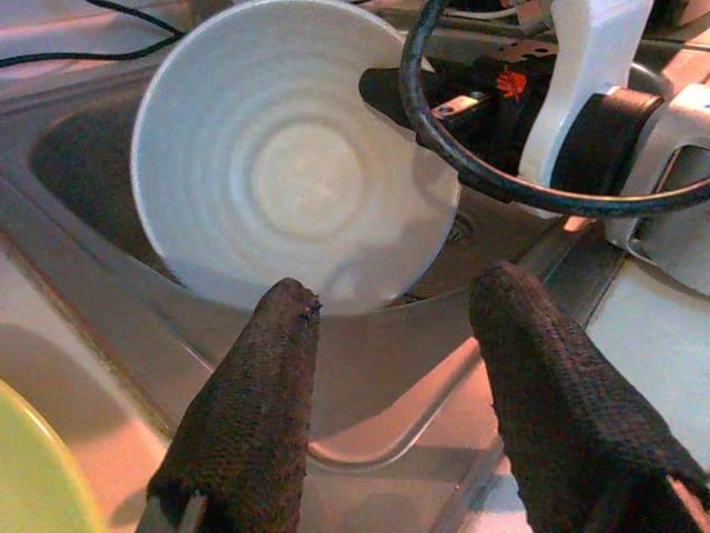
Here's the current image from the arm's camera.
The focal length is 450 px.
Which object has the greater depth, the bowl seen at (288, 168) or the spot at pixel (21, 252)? bowl seen at (288, 168)
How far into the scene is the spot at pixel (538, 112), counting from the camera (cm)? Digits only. 16.5
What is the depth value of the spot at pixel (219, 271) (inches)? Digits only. 10.0
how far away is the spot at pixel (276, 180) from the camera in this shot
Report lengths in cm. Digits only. 26.7
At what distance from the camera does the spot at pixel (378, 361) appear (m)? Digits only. 0.152
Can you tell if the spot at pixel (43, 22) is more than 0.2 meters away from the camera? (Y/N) Y
